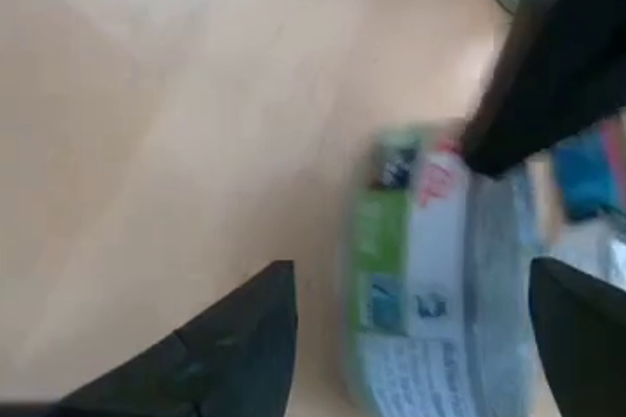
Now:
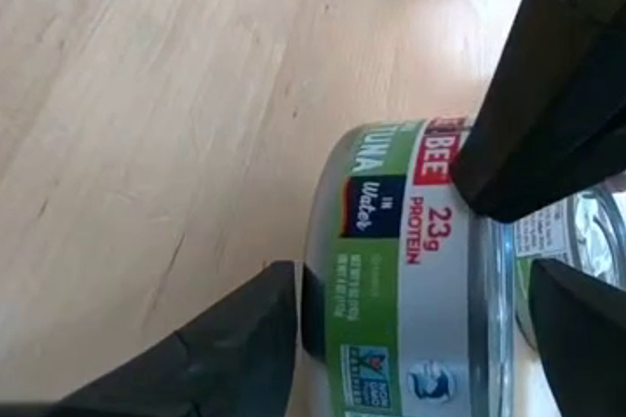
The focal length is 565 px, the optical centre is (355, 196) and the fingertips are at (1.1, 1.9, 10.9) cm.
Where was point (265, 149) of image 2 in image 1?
[313, 169]
